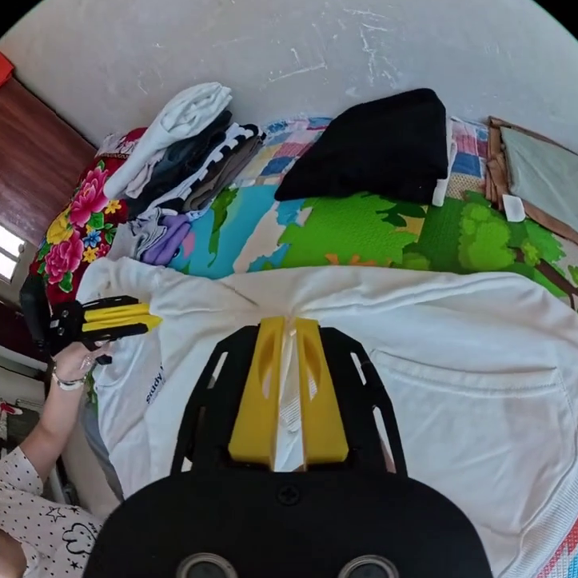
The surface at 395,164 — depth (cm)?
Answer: 25.5 cm.
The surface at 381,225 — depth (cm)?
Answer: 30.1 cm.
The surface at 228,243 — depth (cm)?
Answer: 44.5 cm.
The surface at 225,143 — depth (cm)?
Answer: 56.1 cm.
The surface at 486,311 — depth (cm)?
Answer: 17.2 cm.
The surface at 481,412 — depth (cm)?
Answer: 13.7 cm.
